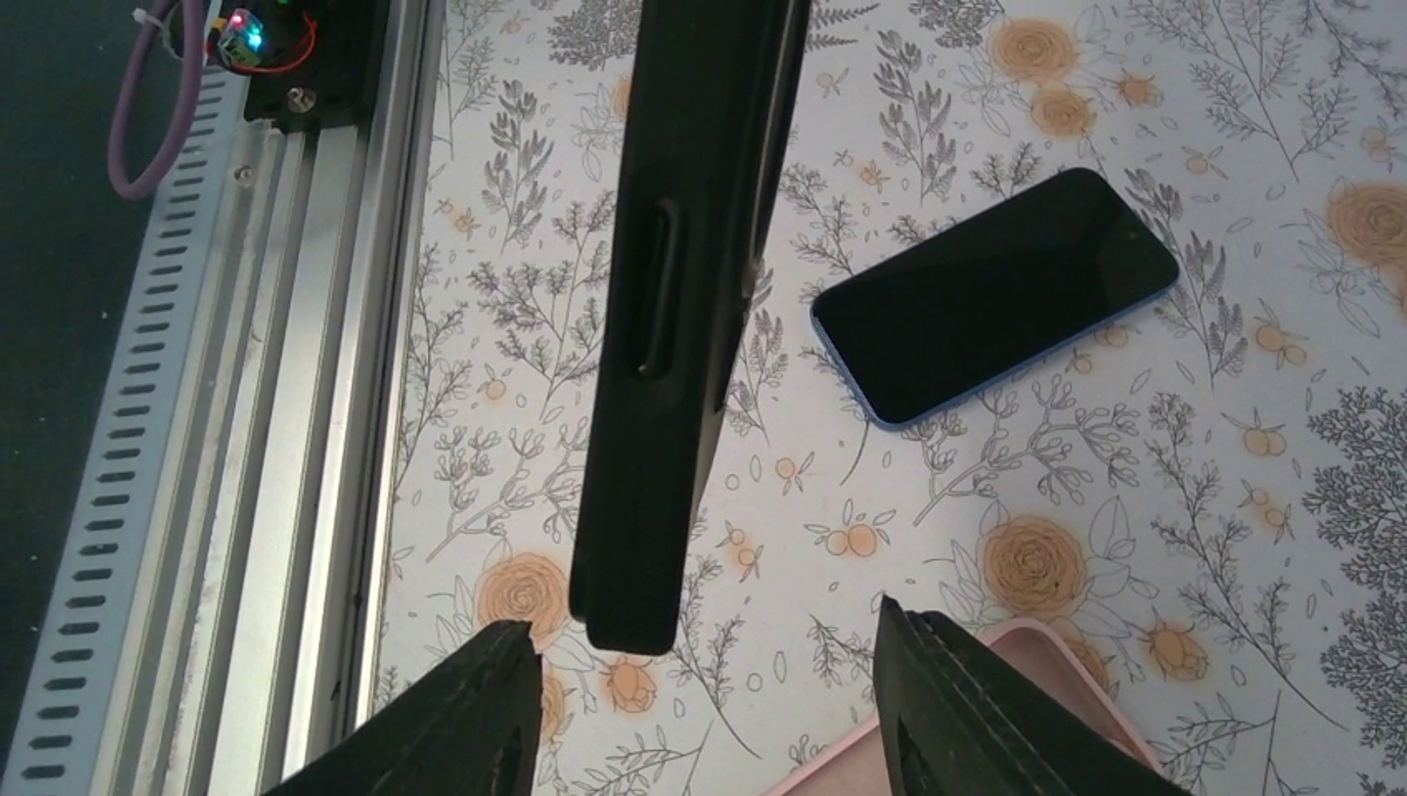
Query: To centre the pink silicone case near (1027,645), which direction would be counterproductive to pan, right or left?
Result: Left.
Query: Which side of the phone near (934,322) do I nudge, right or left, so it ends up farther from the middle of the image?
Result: Left.
